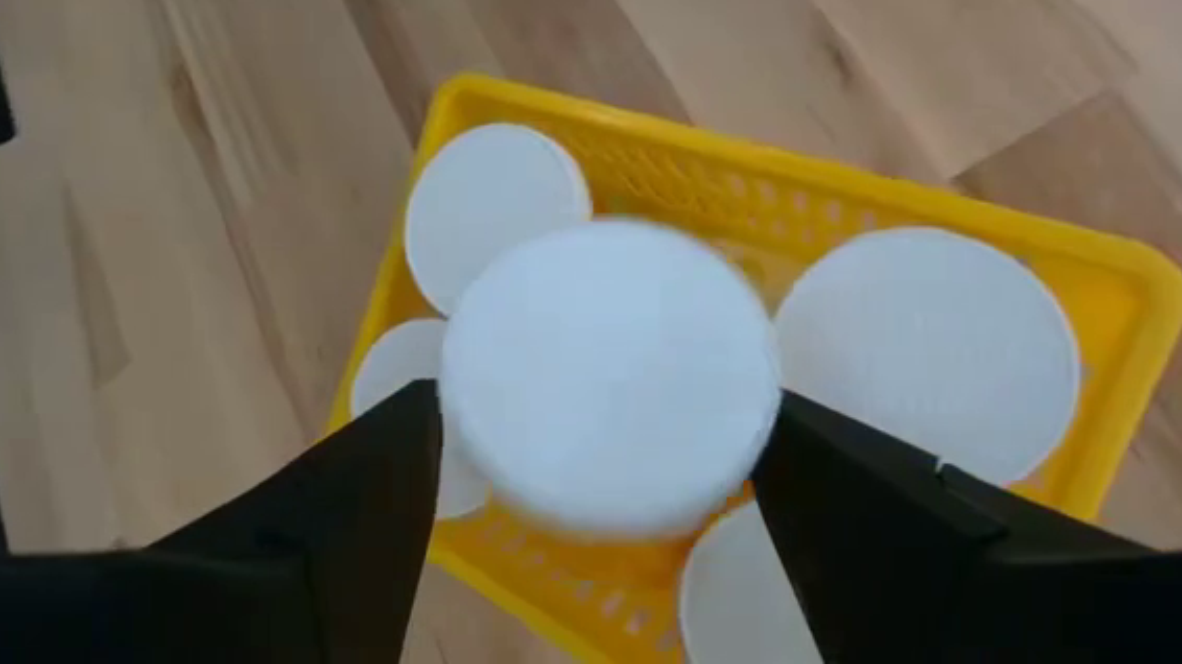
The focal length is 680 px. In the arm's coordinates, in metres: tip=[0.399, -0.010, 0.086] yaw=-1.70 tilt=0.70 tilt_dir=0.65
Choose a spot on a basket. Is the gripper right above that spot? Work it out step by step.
Basket: pixel (1112, 289)
Going straight down, the gripper lands at: (604, 404)
Error right in the picture ≈ 0.072 m
Error up in the picture ≈ 0.018 m
Picture right, in the arm's axes = (cos(yaw), sin(yaw)) = (cos(-1.70), sin(-1.70)) = (-0.129, -0.992)
Picture up, in the arm's axes = (-sin(yaw), cos(yaw)) = (0.992, -0.129)
Move = error right * picture right + error up * picture up = 0.072 * (-0.129, -0.992) + 0.018 * (0.992, -0.129) = (0.009, -0.074) m
New position = tip + move = (0.399, -0.010) + (0.009, -0.074) = (0.408, -0.084) m
Distance to move = sqrt(0.009^2 + (-0.074)^2) = 0.075 m
Lined up (within 0.02 m)? 0.075 >= 0.02, so no
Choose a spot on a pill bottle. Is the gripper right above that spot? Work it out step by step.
Pill bottle: pixel (610, 376)
Going straight down, the gripper lands at: (604, 404)
Error right in the picture ≈ 0.010 m
Error up in the picture ≈ 0.004 m
Picture right, in the arm's axes = (cos(yaw), sin(yaw)) = (cos(-1.70), sin(-1.70)) = (-0.129, -0.992)
Picture up, in the arm's axes = (-sin(yaw), cos(yaw)) = (0.992, -0.129)
Move = error right * picture right + error up * picture up = 0.010 * (-0.129, -0.992) + 0.004 * (0.992, -0.129) = (0.003, -0.010) m
New position = tip + move = (0.399, -0.010) + (0.003, -0.010) = (0.402, -0.020) m
Distance to move = sqrt(0.003^2 + (-0.010)^2) = 0.010 m
Lined up (within 0.02 m)? 0.010 < 0.02, so yes
